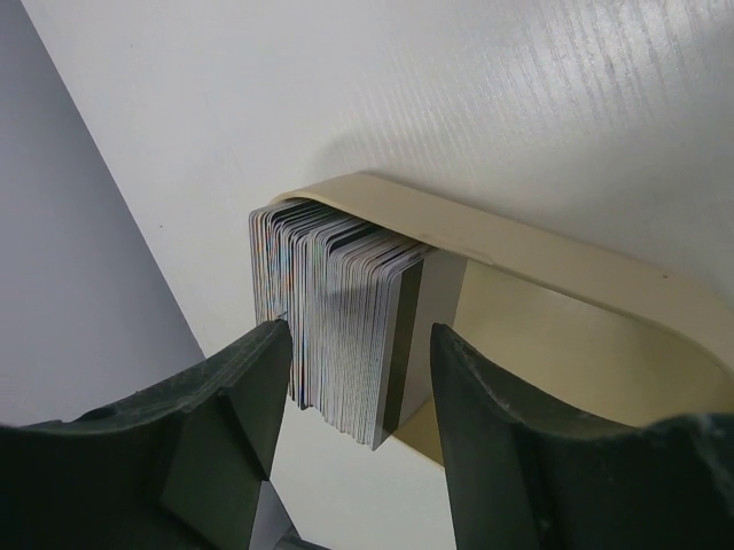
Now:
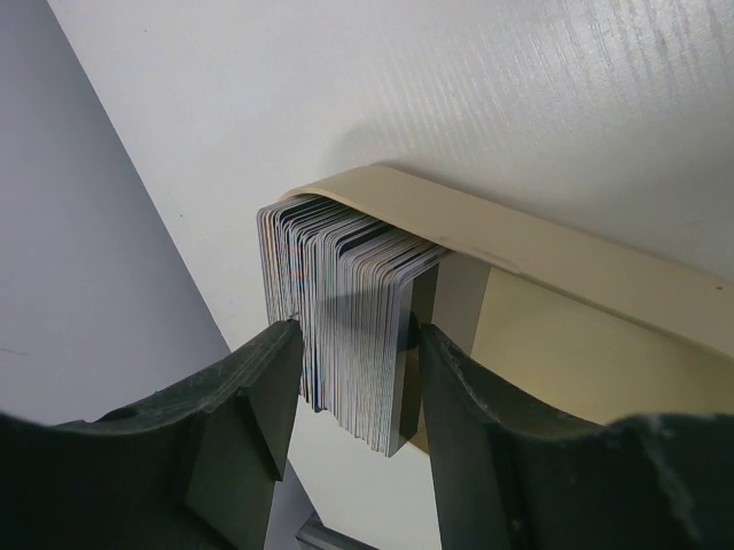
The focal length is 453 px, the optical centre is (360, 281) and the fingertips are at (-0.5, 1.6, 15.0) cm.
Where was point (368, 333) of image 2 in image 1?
[356, 328]
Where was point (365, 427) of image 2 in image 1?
[351, 423]
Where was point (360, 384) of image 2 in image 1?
[347, 380]
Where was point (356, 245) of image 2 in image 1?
[345, 243]
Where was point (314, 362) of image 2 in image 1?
[302, 360]
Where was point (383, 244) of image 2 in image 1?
[371, 242]
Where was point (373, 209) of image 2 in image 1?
[359, 210]
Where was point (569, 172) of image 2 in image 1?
[534, 178]
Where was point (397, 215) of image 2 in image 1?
[382, 216]
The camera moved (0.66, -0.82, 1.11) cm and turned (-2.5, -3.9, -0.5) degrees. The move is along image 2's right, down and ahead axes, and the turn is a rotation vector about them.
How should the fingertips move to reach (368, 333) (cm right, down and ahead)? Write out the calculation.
Match in image 1: (356, 328)
Lens distortion: small
Corrected for the turn = (356, 328) rotated by (2.5, 3.9, 0.5) degrees = (387, 308)
Disparity in y = 308 - 333 = -25 px
Pixels from centre = 308 - 281 = 27 px
Depth = (focal length * move down - pixels from centre * move ahead) / disparity = (453 * (-0.82) - 27 * 1.11) / (-25) = (-371.46 - 29.97) / (-25) = -401.43 / (-25) = 16.1 cm
Right of the camera = (x - centre x) * depth / focal length = (368 - 360) * 16.1 / 453 = 0.3 cm
Down from the camera = (y - centre y) * depth / focal length = (333 - 281) * 16.1 / 453 = 1.8 cm
From the fingertips = (right, down, depth) - fingertips = (0.3, 1.8, 16.1) - (-0.5, 1.6, 15.0) = (0.8, 0.2, 1.1) cm
Between the fingers? yes
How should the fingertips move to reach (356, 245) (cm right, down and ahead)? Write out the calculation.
Match in image 1: (345, 243)
Lens distortion: small
Corrected for the turn = (345, 243) rotated by (2.5, 3.9, 0.5) degrees = (376, 223)
Disparity in y = 223 - 245 = -22 px
Pixels from centre = 223 - 281 = -58 px
Depth = (focal length * move down - pixels from centre * move ahead) / disparity = (453 * (-0.82) - (-58) * 1.11) / (-22) = (-371.46 - (-64.38)) / (-22) = -307.08 / (-22) = 14.0 cm
Right of the camera = (x - centre x) * depth / focal length = (356 - 360) * 14.0 / 453 = -0.1 cm
Down from the camera = (y - centre y) * depth / focal length = (245 - 281) * 14.0 / 453 = -1.1 cm
From the fingertips = (right, down, depth) - fingertips = (-0.1, -1.1, 14.0) - (-0.5, 1.6, 15.0) = (0.4, -2.7, -1.0) cm
Between the fingers? no
